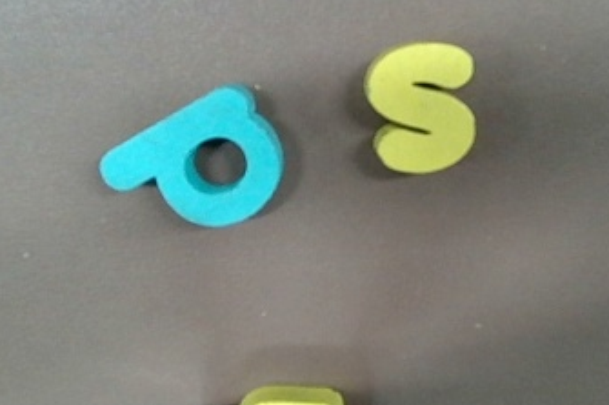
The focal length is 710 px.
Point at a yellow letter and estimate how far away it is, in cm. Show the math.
Location: (429, 135)
Edges: (418, 44), (423, 173)
Apparent size = sqrt((423 - 418)^2 + (173 - 44)^2) = 129 px
Actual size ≈ 2.4 cm
Depth = focal length * actual size / apparent size = 710 * 2.4 / 129 = 13.2 cm
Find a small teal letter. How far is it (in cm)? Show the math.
Location: (159, 155)
Edges: (168, 118), (229, 223)
Apparent size = sqrt((229 - 168)^2 + (223 - 118)^2) = 121 px
Actual size ≈ 2.3 cm
Depth = focal length * actual size / apparent size = 710 * 2.3 / 121 = 13.5 cm
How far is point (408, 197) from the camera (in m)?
0.145
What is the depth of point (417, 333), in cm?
15.3
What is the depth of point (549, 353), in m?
0.155
